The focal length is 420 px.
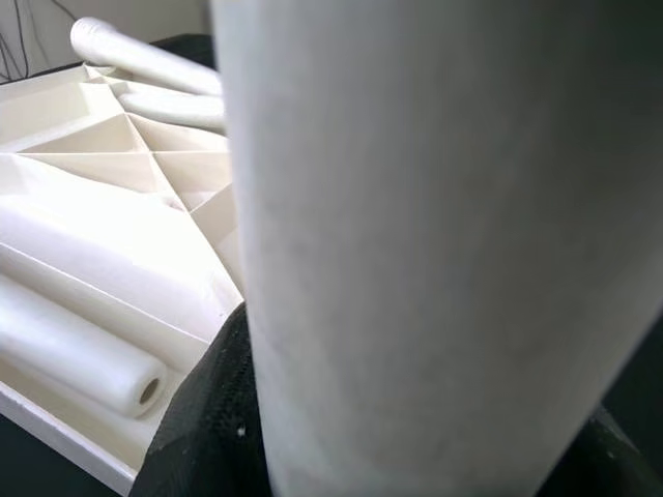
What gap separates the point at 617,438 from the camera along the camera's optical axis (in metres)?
0.064

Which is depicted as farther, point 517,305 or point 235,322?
point 235,322

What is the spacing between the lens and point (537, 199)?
0.042 m

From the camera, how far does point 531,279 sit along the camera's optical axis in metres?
0.045

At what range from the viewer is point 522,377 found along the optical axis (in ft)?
0.168

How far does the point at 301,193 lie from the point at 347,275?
1.1 centimetres

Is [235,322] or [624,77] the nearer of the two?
[624,77]

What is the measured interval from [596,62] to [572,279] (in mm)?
22

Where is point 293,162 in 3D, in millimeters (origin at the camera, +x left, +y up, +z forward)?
(4, 9, 47)

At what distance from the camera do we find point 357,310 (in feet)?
0.165

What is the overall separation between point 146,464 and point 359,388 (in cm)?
3.1

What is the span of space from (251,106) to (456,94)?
0.022 metres

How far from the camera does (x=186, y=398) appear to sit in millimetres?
64

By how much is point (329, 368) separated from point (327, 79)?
0.114 feet

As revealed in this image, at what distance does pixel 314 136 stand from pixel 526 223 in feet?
0.078

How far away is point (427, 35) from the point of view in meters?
0.038

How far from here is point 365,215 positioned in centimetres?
4.6

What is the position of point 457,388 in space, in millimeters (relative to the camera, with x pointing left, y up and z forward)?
(-15, -17, 51)

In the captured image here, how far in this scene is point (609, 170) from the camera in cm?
4.1

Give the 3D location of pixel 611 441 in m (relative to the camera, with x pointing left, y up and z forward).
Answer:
(-0.042, -0.029, 0.063)
